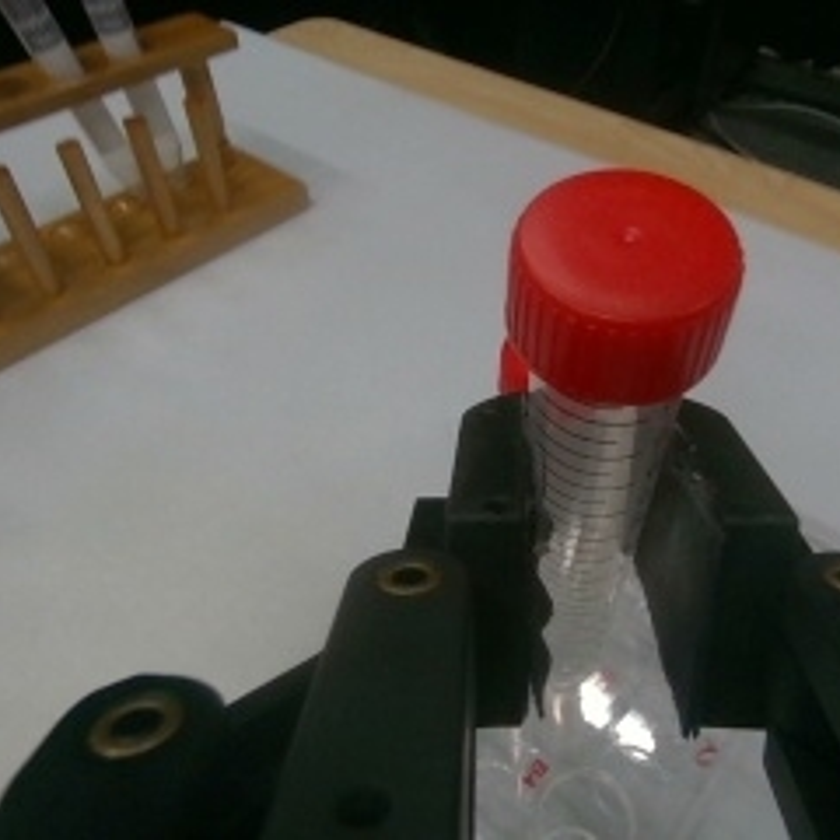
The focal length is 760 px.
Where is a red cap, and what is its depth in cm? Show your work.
Location: (624, 253)
Edges: (624, 173), (624, 404)
Size in the image = 404 - 173 = 231 px
True size ≈ 2.2 cm
Depth = focal length * true size / size in the image = 760 * 2.2 / 231 = 7.2 cm
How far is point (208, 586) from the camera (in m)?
0.252
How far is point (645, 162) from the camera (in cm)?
49.0
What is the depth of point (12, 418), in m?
0.302
